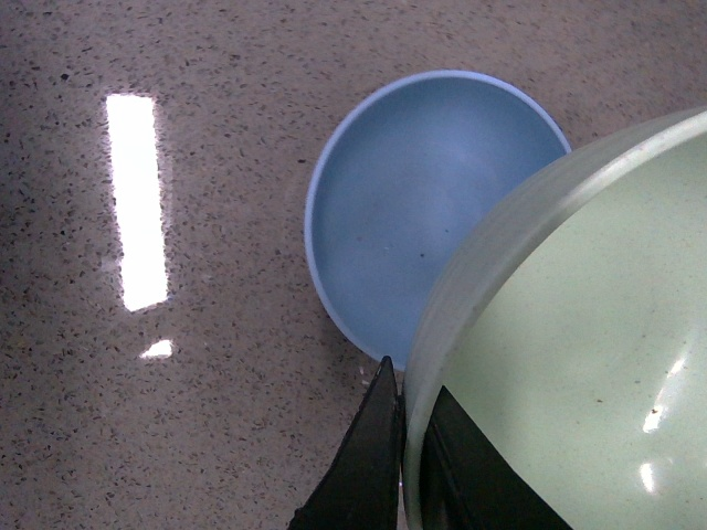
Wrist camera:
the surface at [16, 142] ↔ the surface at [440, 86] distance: 7 inches
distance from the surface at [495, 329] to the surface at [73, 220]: 8 inches
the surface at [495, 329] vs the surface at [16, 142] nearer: The surface at [495, 329]
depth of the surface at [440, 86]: 7 inches
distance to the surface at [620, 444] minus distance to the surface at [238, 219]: -3 inches
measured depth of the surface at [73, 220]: 8 inches
